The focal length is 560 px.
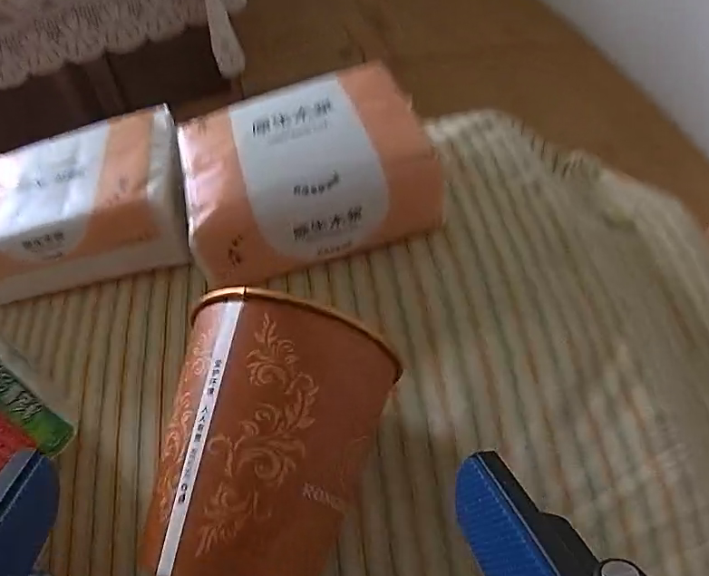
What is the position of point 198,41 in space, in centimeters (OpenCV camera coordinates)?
(-27.3, -45.9, 93.3)

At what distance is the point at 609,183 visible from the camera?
0.319 metres

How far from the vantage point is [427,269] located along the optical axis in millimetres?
246

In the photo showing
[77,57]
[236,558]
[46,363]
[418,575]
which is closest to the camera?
[236,558]

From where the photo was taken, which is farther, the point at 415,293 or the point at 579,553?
the point at 415,293

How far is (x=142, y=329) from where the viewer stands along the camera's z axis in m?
0.244

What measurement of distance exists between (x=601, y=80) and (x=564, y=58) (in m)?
0.093

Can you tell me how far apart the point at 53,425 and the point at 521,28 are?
1.163 m

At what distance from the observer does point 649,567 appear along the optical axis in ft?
0.522

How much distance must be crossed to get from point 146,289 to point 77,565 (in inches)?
5.33

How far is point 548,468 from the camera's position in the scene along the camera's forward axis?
0.188 m

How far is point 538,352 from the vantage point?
21.7 cm

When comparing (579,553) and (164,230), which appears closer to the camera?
(579,553)

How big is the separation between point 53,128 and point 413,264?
115.6 centimetres

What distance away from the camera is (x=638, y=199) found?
29.3 centimetres

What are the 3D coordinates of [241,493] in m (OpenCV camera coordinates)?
(-0.028, 0.054, 0.137)

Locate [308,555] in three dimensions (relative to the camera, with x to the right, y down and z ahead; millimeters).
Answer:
(-11, 74, 143)

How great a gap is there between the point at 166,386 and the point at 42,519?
0.138m

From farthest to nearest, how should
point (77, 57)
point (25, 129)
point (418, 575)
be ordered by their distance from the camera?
1. point (25, 129)
2. point (77, 57)
3. point (418, 575)

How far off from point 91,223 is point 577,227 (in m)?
0.229

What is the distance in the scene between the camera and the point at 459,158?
0.943 ft

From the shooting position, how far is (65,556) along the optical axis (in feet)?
0.580

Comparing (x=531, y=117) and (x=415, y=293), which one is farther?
(x=531, y=117)
